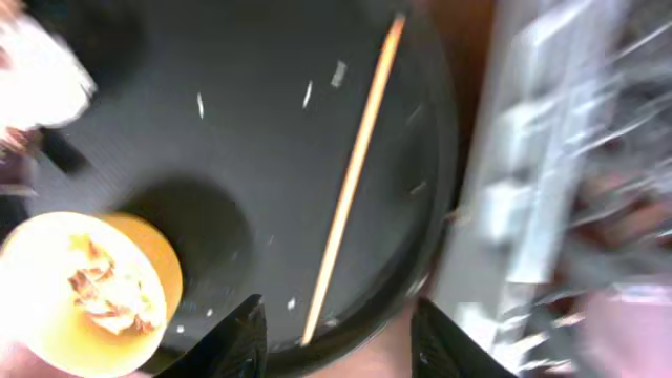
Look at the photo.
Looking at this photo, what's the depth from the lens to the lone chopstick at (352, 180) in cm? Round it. 26 cm.
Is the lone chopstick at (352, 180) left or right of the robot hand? Right.
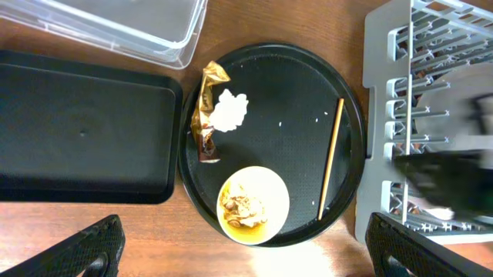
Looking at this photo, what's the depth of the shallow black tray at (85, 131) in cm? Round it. 37 cm.
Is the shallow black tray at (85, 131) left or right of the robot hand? Left.
